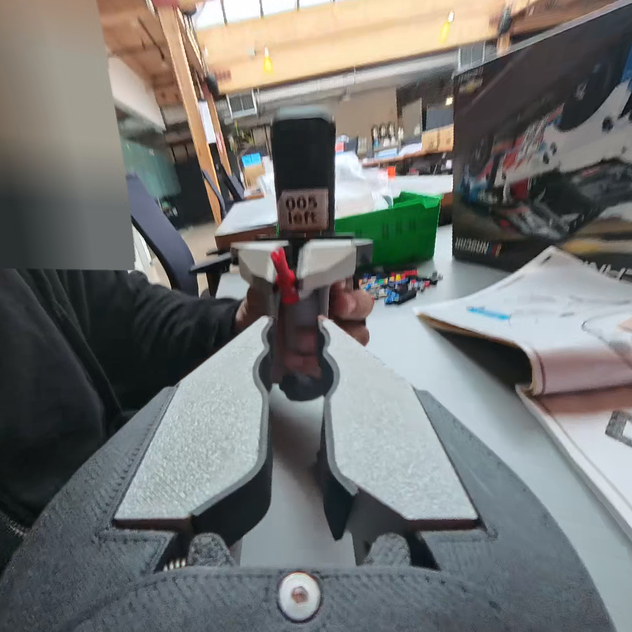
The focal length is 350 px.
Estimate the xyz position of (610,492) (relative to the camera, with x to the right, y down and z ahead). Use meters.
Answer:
(0.158, 0.097, 0.189)

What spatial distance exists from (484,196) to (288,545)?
538 millimetres

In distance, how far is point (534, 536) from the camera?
0.196ft

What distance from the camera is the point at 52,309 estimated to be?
11.06 inches

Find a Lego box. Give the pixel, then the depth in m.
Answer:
(587, 161), 0.411 m

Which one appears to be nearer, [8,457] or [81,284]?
[8,457]

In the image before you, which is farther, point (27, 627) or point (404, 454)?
point (404, 454)

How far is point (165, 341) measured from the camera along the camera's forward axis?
0.34 meters

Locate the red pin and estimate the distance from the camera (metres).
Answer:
(283, 280), 0.140 metres

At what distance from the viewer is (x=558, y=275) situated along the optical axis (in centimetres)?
43.9

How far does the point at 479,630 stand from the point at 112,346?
0.38 meters

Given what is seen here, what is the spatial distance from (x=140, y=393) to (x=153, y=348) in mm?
55

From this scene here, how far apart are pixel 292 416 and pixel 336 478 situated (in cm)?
23.9

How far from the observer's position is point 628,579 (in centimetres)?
15.4

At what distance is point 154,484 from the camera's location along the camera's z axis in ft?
0.21

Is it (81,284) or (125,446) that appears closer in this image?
(125,446)

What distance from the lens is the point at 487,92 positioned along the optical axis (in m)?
0.51

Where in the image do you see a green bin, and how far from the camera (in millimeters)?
[391,224], 628 millimeters

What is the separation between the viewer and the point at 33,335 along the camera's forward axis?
0.24 metres

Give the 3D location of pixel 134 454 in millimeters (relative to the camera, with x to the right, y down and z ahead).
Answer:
(-39, 30, 71)
